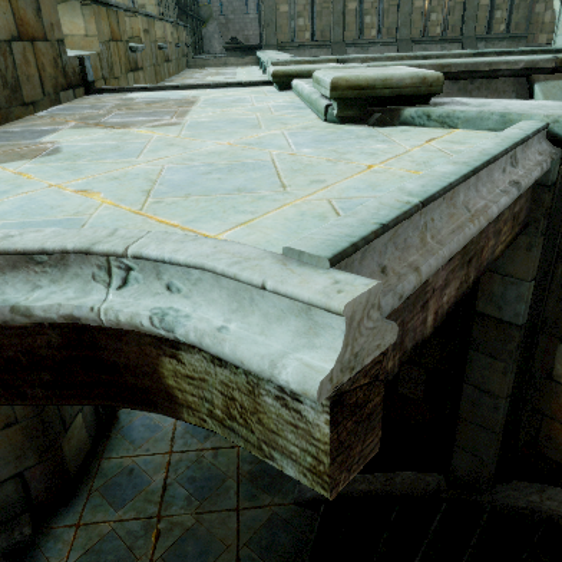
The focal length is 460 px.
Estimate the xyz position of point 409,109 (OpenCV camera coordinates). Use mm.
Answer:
(1017, -1363, 3528)

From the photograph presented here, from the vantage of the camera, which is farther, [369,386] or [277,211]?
[277,211]

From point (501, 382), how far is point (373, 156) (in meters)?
2.23

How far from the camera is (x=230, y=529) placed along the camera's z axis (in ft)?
18.2

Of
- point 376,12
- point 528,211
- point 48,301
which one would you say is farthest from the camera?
point 376,12

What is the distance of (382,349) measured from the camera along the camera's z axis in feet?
4.54

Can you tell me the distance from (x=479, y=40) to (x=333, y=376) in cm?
2551

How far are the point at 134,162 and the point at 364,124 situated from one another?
1916 mm

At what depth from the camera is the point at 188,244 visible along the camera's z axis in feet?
4.98

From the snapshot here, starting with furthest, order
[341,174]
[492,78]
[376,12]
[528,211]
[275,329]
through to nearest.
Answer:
[376,12]
[492,78]
[528,211]
[341,174]
[275,329]

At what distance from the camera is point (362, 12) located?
2069 cm

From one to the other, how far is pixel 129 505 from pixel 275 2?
69.0 feet

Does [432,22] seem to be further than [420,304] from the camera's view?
Yes

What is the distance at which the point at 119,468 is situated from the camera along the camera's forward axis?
20.8 ft

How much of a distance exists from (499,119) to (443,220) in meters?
1.82

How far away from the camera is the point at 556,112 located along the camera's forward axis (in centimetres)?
312

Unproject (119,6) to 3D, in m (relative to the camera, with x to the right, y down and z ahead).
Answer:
(-3.18, -5.44, 8.66)

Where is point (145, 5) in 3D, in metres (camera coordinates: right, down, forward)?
(-5.87, -12.00, 19.02)

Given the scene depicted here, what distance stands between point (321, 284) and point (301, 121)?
10.1ft

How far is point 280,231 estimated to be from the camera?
174 cm

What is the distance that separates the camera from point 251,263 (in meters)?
1.38

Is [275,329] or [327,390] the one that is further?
[275,329]

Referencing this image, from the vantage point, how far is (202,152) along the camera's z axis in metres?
3.00
